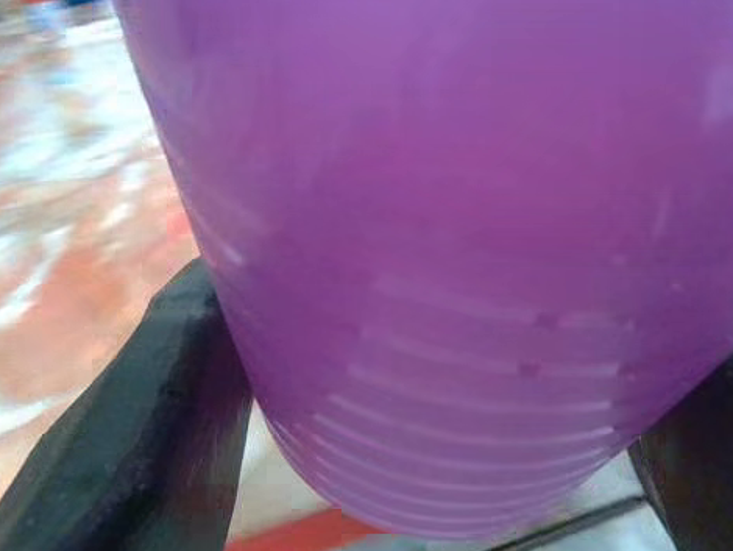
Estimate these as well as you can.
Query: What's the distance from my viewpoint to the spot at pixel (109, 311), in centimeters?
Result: 24.6cm
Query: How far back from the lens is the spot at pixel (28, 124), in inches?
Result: 18.2in
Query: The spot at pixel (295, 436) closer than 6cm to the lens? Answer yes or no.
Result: No
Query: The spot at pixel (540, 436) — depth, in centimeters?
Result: 6.4cm
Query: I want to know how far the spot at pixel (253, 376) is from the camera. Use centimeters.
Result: 8.0cm
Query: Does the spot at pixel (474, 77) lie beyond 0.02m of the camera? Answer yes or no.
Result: Yes
